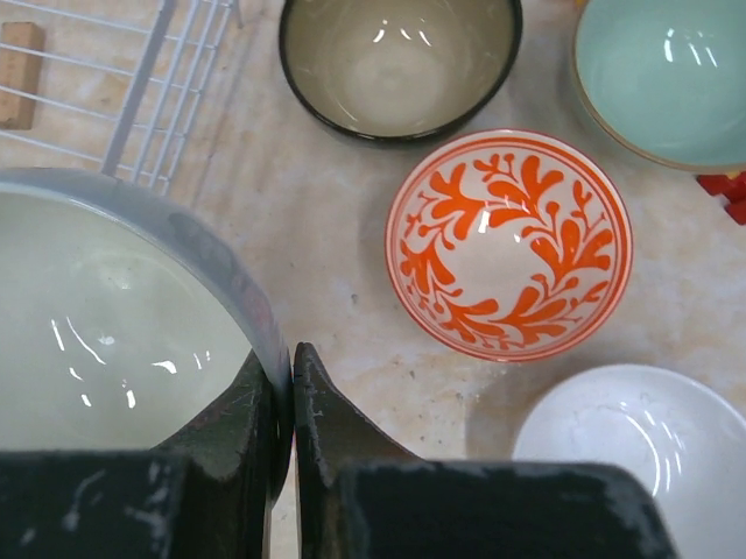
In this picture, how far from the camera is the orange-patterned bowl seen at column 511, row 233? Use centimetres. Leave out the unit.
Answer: 28.6
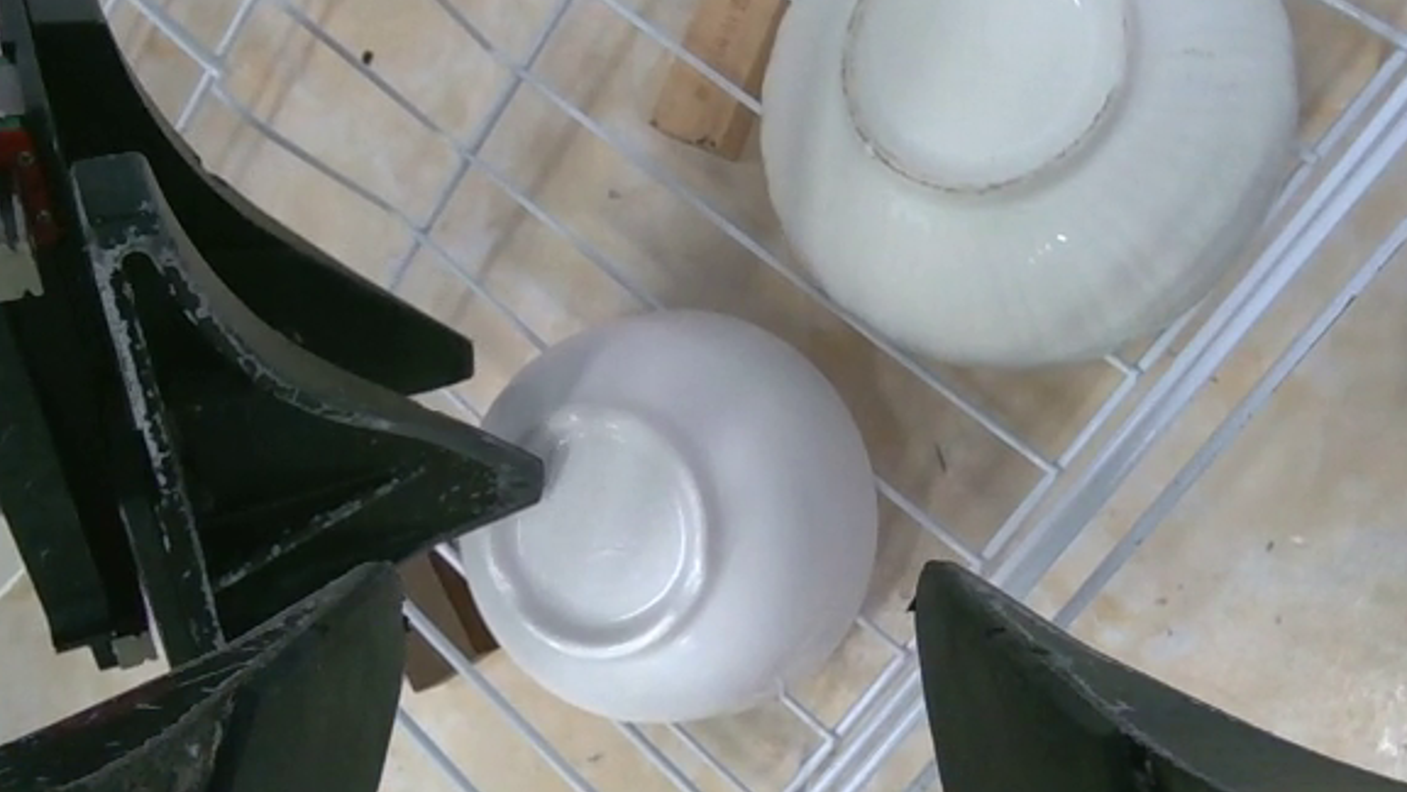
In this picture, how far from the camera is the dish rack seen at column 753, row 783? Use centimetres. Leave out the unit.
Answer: 31.3
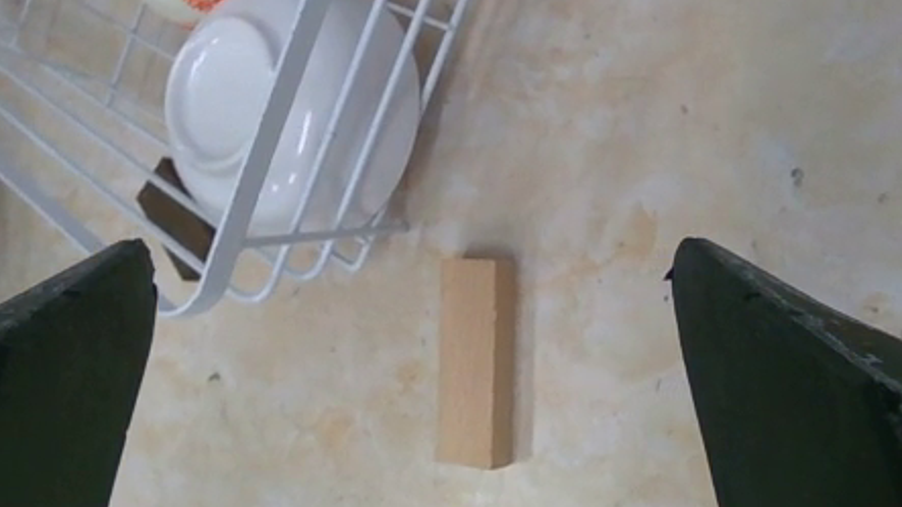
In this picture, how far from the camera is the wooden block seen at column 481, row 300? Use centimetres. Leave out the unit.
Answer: 32.5
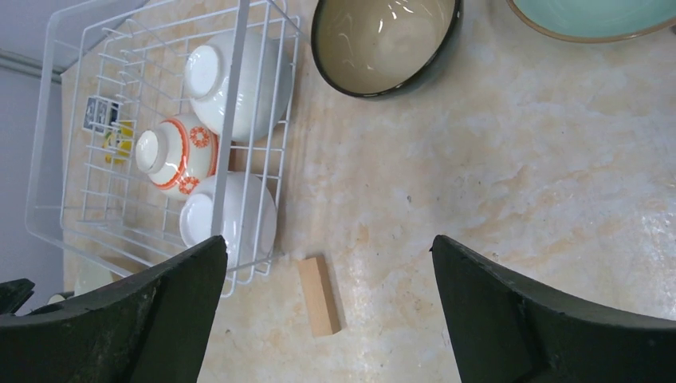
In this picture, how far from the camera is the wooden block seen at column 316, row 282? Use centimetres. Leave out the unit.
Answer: 33.9
